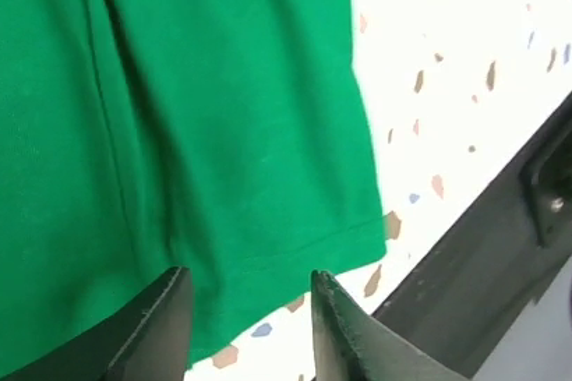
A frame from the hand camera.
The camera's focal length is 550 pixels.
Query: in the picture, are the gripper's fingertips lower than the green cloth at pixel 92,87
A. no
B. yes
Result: B. yes
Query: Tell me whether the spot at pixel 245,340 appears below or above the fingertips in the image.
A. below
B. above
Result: A. below
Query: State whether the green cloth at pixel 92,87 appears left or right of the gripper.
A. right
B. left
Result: B. left
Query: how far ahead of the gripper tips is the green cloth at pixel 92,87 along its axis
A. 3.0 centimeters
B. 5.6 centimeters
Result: B. 5.6 centimeters
